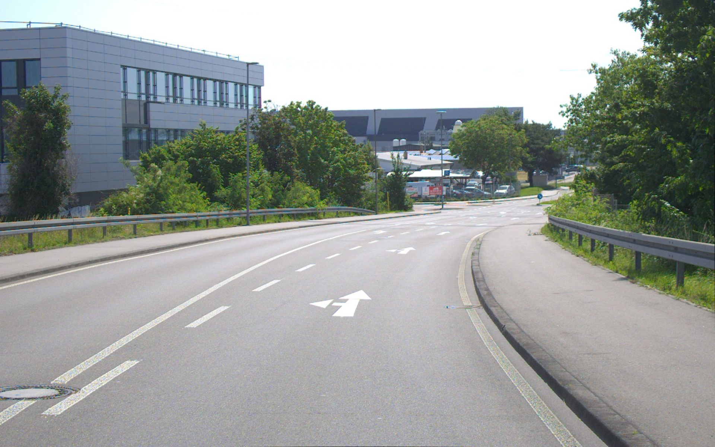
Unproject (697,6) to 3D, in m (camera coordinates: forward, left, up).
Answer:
(26.26, -7.05, 4.34)

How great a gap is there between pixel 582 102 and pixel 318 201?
750 inches

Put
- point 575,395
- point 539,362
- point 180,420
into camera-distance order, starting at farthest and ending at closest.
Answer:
1. point 539,362
2. point 575,395
3. point 180,420

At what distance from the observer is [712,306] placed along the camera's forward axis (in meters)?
15.6

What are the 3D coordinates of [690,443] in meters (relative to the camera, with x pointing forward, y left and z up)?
(7.42, -1.95, -1.29)

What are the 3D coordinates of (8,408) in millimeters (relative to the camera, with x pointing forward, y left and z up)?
(9008, 2448, -1327)

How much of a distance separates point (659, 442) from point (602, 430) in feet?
2.72

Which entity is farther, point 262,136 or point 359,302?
point 262,136

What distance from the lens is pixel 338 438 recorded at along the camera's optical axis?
807 centimetres

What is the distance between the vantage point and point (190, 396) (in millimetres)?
9782

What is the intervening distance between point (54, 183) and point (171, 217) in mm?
5901

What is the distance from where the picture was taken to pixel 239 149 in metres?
69.6

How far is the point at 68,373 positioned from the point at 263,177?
62.4 m

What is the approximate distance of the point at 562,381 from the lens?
1006 centimetres

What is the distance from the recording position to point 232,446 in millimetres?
7828

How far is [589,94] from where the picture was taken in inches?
2690

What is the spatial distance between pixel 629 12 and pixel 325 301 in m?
11.0

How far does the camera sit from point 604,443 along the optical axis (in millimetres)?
8012

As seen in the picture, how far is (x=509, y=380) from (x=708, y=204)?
1627cm

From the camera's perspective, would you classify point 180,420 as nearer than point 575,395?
Yes

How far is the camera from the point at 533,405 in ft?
31.0

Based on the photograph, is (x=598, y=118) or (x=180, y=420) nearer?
(x=180, y=420)

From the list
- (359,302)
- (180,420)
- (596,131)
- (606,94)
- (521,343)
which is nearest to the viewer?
(180,420)
